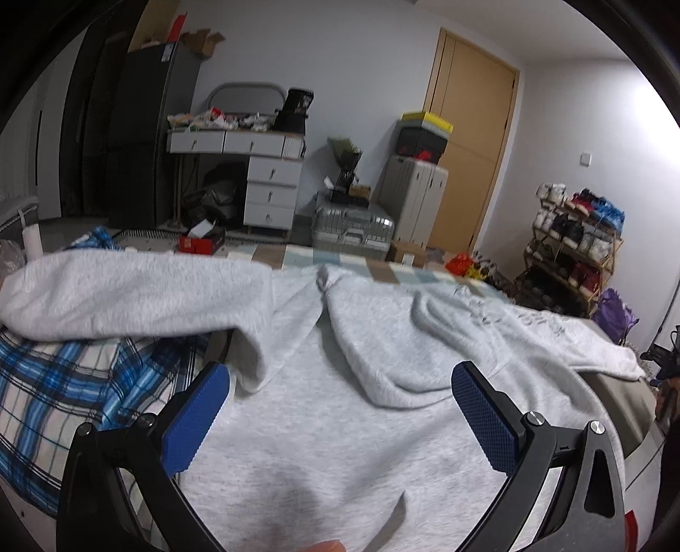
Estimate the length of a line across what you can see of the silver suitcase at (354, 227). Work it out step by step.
Actual span ≈ 47.0 cm
Edge pixels: (312, 220), (392, 234)
Span in pixels = sqrt((392 - 312)^2 + (234 - 220)^2) = 81 px
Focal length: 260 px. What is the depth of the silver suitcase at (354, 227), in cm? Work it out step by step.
Distance from the camera = focal length * actual span / span in pixels = 260 * 47.0 / 81 = 150.9 cm
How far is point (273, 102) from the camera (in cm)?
147.5
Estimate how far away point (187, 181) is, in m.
1.65
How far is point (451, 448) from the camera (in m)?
0.20
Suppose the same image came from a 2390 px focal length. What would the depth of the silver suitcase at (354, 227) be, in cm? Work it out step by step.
Distance from the camera = focal length * actual span / span in pixels = 2390 * 47.0 / 81 = 1386.8 cm
